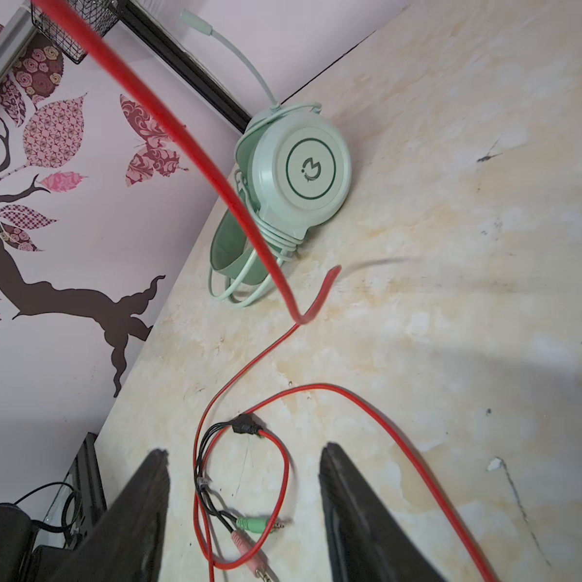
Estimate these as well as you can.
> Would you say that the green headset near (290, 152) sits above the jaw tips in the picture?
yes
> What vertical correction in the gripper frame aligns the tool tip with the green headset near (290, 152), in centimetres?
up by 4.8 centimetres
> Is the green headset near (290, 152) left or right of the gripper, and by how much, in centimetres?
right by 4.7 centimetres
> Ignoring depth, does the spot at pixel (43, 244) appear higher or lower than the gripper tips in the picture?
higher
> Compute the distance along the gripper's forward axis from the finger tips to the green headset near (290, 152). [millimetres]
approximately 248 millimetres
